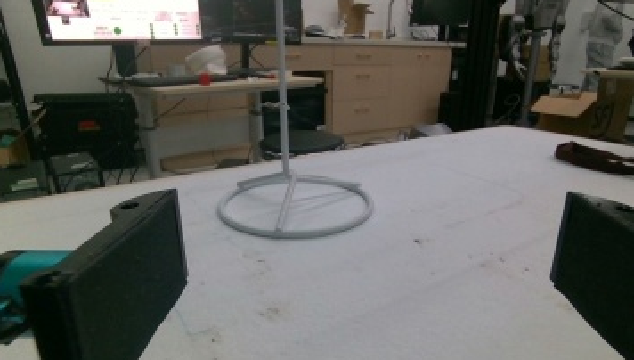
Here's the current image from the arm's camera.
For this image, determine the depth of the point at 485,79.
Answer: About 144.2 centimeters from the camera.
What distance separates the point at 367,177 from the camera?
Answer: 42.8 centimeters or so.
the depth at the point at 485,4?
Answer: Its depth is about 136.7 centimeters.
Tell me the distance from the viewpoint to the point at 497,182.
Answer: Roughly 41.0 centimeters from the viewpoint.
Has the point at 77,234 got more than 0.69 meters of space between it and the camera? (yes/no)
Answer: no
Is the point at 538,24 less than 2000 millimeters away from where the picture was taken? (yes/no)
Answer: no
